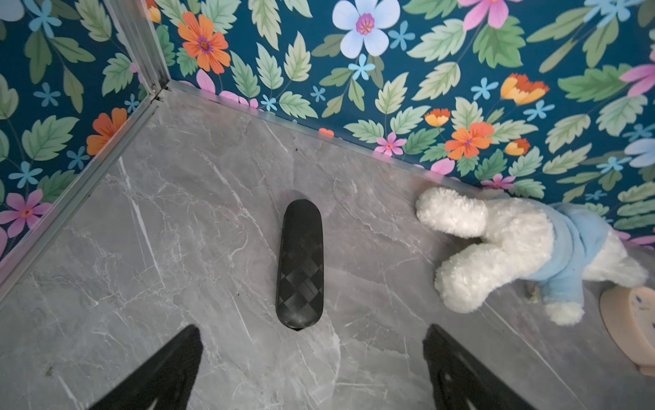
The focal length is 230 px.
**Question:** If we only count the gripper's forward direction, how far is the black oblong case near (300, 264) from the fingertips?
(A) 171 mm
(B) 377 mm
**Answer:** A

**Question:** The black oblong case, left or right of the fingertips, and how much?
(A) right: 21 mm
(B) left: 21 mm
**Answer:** B

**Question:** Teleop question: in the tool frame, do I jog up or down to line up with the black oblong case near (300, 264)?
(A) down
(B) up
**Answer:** A

